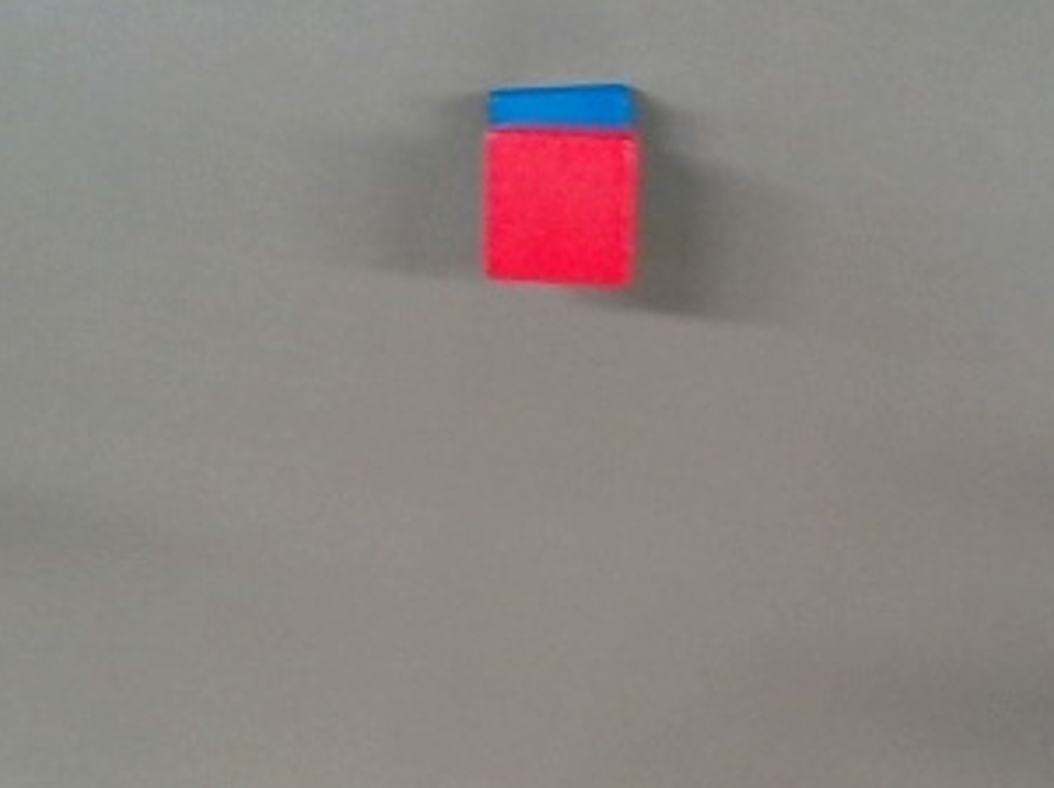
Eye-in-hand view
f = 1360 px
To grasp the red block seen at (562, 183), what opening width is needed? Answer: 4.9 cm.
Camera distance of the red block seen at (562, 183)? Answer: 44.3 cm.
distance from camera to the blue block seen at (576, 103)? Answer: 48.5 cm.
